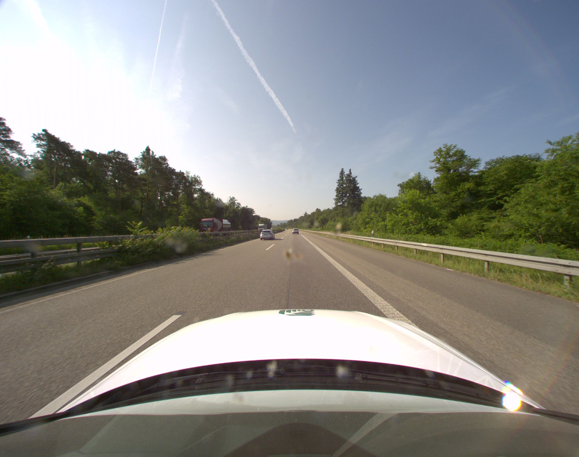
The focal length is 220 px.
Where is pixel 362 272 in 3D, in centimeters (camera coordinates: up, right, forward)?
(-155, 241, 759)

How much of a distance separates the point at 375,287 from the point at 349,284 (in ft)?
2.38

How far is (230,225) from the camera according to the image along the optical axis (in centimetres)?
5016

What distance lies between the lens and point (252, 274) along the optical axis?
7441 millimetres

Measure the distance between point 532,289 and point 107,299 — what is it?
389 inches

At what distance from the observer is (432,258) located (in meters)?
9.36

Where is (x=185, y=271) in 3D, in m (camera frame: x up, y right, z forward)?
(-1.65, -4.07, 8.17)

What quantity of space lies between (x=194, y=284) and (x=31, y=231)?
36.5 meters

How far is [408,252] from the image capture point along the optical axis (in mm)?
11782

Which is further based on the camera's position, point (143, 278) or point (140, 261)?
point (140, 261)

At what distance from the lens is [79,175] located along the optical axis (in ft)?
153

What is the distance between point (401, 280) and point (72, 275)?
9.93 metres

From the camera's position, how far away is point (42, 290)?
5677 mm

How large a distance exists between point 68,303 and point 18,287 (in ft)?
6.79

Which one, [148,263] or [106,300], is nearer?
[106,300]

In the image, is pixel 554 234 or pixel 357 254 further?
pixel 554 234

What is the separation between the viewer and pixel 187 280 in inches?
265

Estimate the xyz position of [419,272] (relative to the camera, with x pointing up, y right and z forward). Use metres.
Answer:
(-1.51, 4.24, 7.30)

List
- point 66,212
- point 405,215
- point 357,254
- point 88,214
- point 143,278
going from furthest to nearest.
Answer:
point 88,214 → point 66,212 → point 405,215 → point 357,254 → point 143,278

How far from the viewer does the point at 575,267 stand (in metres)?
4.62

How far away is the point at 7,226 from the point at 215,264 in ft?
102

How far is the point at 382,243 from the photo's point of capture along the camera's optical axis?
14.8 meters

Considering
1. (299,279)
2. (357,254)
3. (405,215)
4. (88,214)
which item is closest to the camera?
(299,279)
